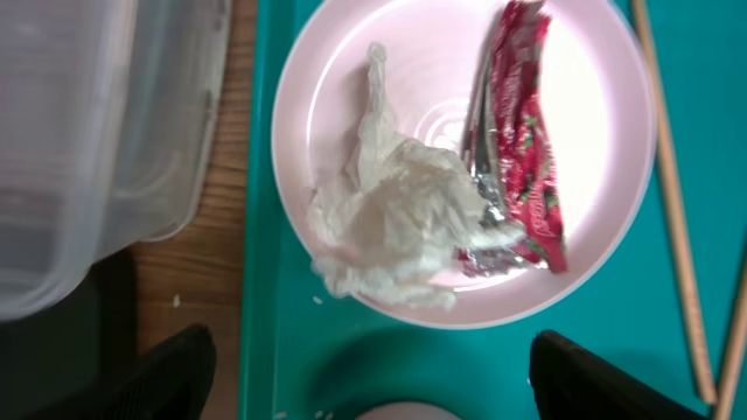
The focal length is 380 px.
**Question:** Sideways bump of the wooden chopstick at column 668, row 162 with the gripper: trailing edge is right or left, camera view?
(A) right
(B) left
**Answer:** B

**Question:** Splitting the photo down the middle, which half would be wrong to throw away if the wooden chopstick at column 668, row 162 is needed, left or right?
(A) left
(B) right
**Answer:** B

